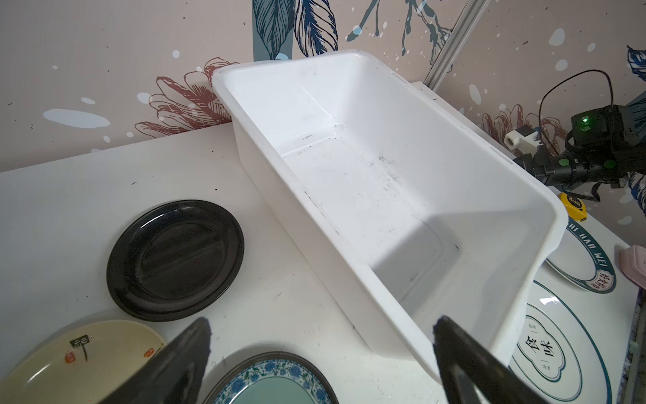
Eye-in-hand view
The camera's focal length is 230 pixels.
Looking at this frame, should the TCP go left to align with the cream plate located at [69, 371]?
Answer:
yes
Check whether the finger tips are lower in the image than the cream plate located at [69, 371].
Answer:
no
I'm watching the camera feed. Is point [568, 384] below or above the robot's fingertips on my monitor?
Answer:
below
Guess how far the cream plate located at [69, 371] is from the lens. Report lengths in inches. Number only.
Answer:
8.6
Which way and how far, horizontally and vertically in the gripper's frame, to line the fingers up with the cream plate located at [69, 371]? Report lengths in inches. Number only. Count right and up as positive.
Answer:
-9.5, -6.0
